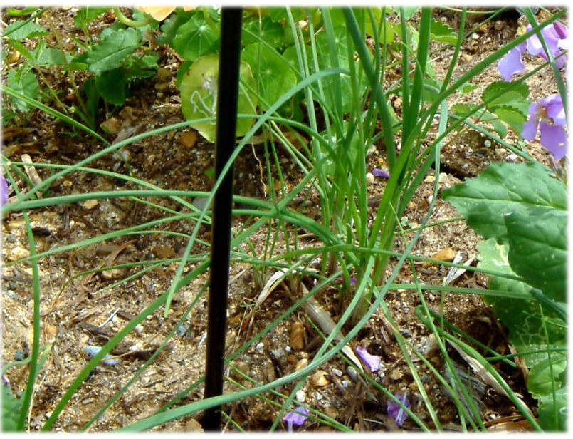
Question: Which is closer: the purple violet flower at <535, 49>, the round green leaf at <208, 96>?
Answer: the purple violet flower

Question: Checking: how far is the spot at pixel <130, 345> from my camera right now? (Unit: mm)
Answer: approximately 672 mm

Question: Can you estimate how far the purple violet flower at <535, 49> is from the spot at pixel <277, 347>? (Unit: mm)
Answer: approximately 267 mm

Question: What depth would a depth sensor at the camera report for the spot at pixel <502, 189>? (Unit: mm)
Answer: approximately 585 mm

